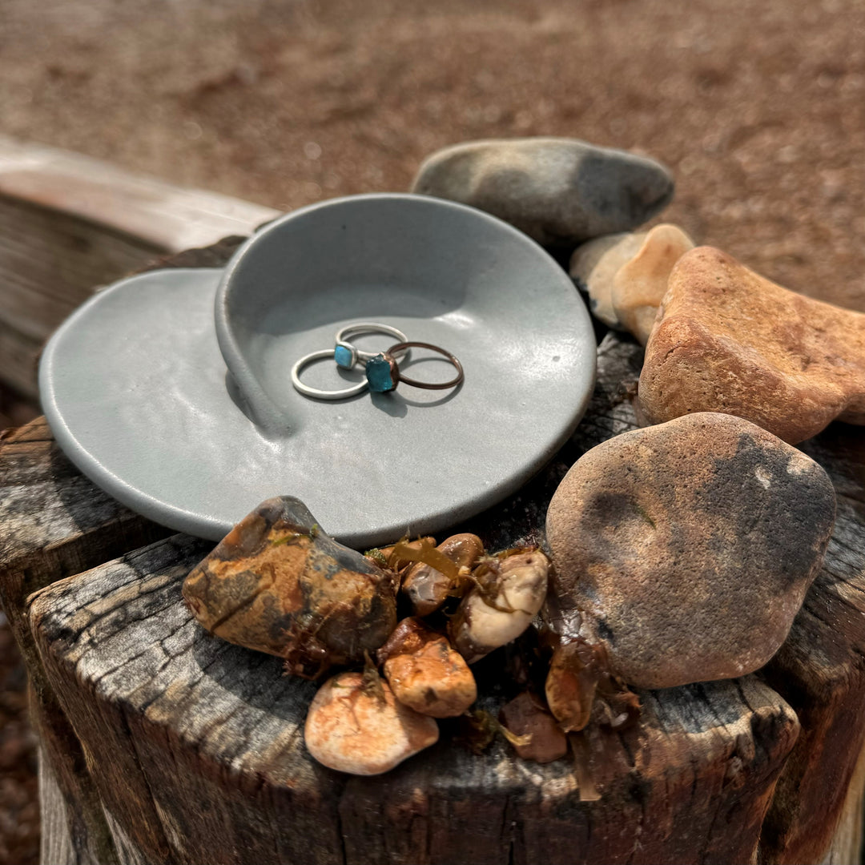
Could you tell me the width of the mottled brown rock @ (689, 545), in centimetres?
6.5
Could you tell me the width of the small round pebble @ (364, 727), in centimetres?
2.7
How long would the ring with turquoise stone @ (392, 376) be if I held it up to a ruler, in centimetres?
2.6
How far is the stone with lichen @ (291, 592) from the ring with turquoise stone @ (392, 376), in centimetres?
8.6
